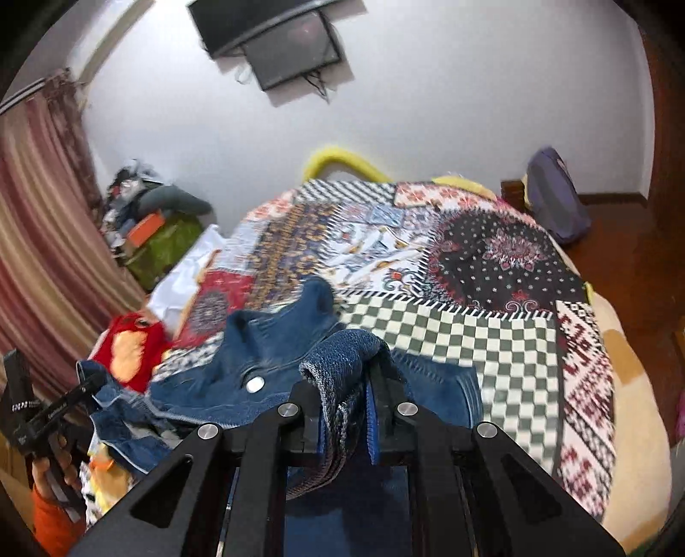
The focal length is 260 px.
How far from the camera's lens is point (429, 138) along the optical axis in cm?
108.9

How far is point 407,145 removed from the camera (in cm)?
114.0

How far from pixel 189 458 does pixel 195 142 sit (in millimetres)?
1698

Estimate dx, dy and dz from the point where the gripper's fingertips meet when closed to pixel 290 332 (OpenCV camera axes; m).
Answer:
(-0.066, 0.014, 0.177)

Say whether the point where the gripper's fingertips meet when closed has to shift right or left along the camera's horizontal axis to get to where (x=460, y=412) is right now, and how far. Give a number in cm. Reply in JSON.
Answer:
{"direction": "right", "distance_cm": 10.2}

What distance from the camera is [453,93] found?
894 mm

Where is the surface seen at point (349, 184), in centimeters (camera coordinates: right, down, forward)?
(1.3, -26.4, 62.5)

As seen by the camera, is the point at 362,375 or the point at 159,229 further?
the point at 159,229

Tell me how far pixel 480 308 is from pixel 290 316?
234 mm

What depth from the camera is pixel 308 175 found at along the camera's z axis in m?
1.30

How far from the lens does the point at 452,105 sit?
3.079ft

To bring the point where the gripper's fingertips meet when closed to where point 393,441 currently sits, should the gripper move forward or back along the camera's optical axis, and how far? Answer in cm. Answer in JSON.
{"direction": "back", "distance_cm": 6.1}

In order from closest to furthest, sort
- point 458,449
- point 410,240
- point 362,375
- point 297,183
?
1. point 458,449
2. point 362,375
3. point 410,240
4. point 297,183

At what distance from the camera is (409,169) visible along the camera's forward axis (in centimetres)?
123.4

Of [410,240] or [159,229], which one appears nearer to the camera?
[410,240]

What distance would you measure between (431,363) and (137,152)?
208.4 centimetres

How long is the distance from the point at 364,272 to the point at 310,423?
31.3 cm

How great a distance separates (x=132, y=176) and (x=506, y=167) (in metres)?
2.26

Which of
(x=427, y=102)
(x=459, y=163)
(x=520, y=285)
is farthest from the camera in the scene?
(x=459, y=163)

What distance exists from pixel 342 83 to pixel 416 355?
4.051 ft

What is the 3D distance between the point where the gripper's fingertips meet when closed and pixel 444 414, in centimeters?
14.0

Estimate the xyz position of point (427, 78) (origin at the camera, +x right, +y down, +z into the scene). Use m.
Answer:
(0.374, -0.959, 0.868)

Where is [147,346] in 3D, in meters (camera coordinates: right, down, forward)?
(-0.528, 0.152, 0.547)

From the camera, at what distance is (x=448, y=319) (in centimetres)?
29.8

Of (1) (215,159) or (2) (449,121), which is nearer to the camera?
(2) (449,121)

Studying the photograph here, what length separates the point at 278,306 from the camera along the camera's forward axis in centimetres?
40.1

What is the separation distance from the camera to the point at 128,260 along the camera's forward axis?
1.27m
